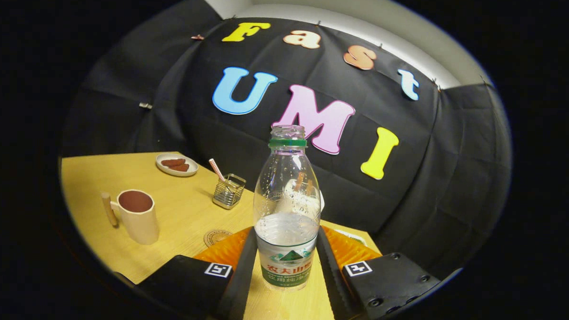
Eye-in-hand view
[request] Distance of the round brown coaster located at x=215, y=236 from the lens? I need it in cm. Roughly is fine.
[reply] 29cm
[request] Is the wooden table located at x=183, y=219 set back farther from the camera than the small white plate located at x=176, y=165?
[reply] no
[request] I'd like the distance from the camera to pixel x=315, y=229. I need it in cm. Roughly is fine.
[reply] 11cm
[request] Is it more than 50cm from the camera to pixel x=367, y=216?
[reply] yes
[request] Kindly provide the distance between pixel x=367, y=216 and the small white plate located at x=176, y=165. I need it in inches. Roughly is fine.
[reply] 40in
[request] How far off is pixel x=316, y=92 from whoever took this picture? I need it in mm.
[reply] 698mm
